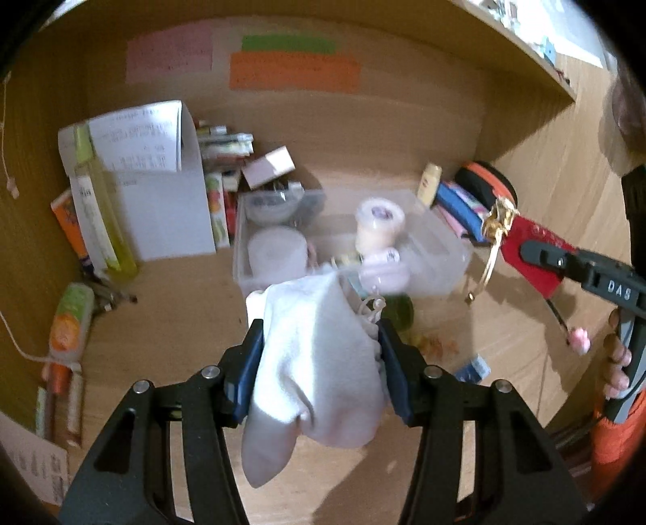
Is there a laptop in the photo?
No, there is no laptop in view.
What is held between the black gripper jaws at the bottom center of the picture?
It is a piece of white fabric that looks like a sock.
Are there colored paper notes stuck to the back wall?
Yes, several colored notes are stuck to the back wall.
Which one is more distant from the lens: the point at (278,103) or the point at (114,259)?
point at (278,103)
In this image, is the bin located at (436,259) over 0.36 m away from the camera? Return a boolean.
False
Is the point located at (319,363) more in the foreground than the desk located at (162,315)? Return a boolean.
True
